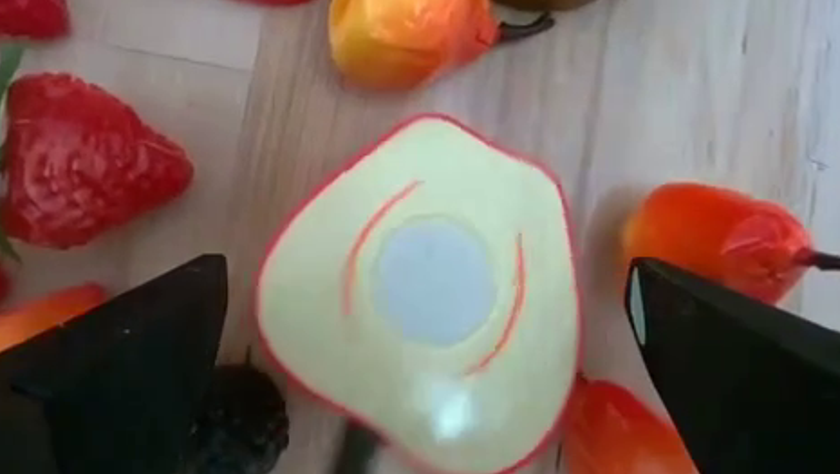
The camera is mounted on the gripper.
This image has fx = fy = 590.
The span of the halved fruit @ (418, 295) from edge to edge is 6 centimeters.
